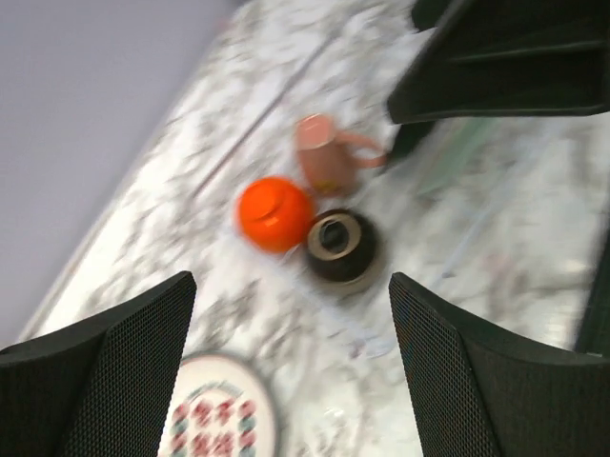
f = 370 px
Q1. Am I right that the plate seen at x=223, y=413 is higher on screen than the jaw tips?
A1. no

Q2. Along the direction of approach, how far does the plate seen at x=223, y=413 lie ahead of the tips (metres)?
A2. 0.046 m

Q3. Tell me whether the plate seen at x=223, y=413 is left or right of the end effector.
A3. left

